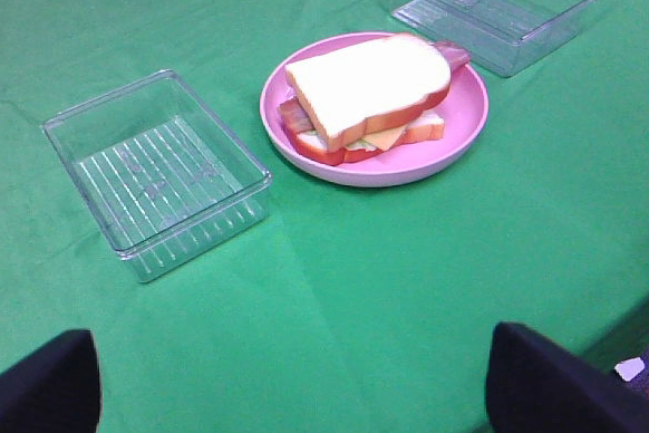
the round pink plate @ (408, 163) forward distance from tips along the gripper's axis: 379 millimeters
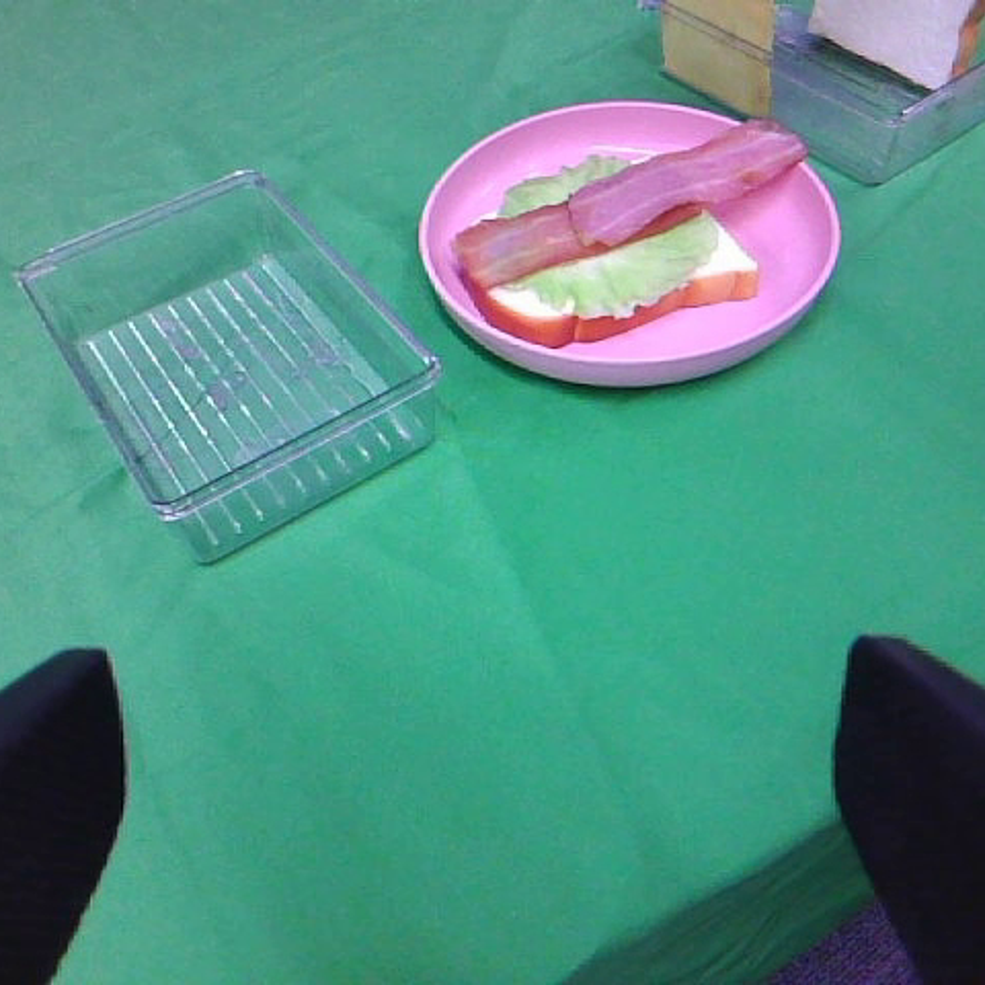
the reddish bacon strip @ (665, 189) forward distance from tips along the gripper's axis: 433 millimeters
